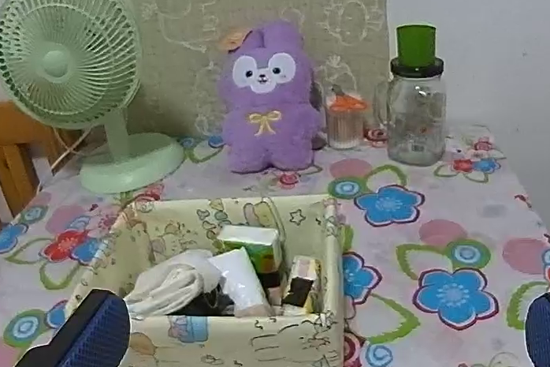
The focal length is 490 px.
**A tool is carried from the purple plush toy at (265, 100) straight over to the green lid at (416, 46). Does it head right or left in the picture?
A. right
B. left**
A.

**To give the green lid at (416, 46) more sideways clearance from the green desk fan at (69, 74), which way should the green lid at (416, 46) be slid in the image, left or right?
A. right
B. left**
A.

